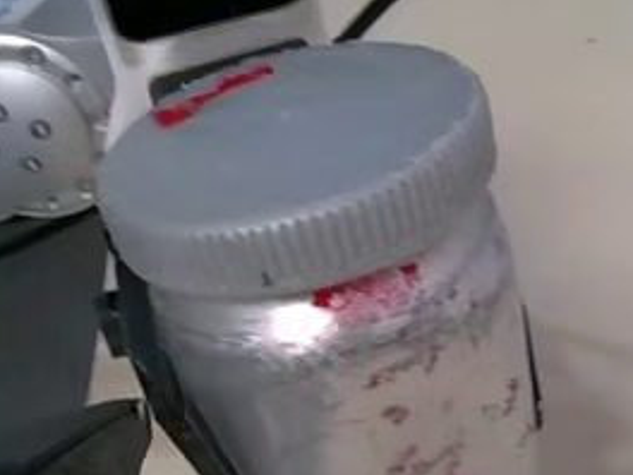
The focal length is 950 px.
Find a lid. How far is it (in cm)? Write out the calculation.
Position in the image: (305, 169)
Opposite edges: (103, 219), (489, 122)
Size in the image = √((489 − 103)² + (219 − 122)²) = 398 px
Physical size ≈ 4.7 cm
Distance = focal length × physical size / size in the image = 950 × 4.7 / 398 = 11.2 cm
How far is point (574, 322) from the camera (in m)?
0.352
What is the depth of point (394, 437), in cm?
11.8
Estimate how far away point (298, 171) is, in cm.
10.7
